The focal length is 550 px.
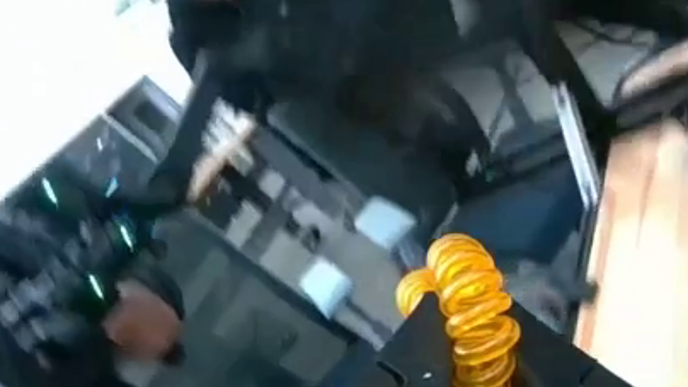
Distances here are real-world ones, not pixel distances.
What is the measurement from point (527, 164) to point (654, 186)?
244mm

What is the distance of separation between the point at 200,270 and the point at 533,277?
0.99 m

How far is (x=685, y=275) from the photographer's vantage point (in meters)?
0.47

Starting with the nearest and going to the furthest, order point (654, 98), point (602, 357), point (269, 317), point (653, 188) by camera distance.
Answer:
point (602, 357) → point (653, 188) → point (654, 98) → point (269, 317)

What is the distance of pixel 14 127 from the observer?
3.92 meters

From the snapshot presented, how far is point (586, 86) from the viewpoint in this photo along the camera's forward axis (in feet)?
2.23

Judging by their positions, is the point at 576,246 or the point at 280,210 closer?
the point at 576,246

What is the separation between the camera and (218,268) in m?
1.43

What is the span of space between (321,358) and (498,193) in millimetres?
830

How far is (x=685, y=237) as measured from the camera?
0.50 meters

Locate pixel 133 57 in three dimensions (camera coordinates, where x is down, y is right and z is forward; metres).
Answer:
(-0.971, -1.485, 4.222)

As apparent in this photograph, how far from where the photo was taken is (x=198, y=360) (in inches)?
57.50

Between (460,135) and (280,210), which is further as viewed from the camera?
(280,210)

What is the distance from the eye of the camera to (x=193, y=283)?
56.31 inches

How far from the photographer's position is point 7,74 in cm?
386.2

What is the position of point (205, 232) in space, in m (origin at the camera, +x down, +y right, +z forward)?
(0.098, -0.335, 1.410)

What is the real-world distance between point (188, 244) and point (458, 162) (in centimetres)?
79.7

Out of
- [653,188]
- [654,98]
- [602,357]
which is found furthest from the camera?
[654,98]

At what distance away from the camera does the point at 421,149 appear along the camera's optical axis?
88.6cm

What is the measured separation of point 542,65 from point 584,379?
665mm

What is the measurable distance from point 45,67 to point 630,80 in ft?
13.30

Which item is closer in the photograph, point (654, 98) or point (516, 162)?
point (654, 98)

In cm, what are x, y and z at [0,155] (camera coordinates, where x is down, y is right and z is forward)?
(-23.6, -220.2, 388.9)
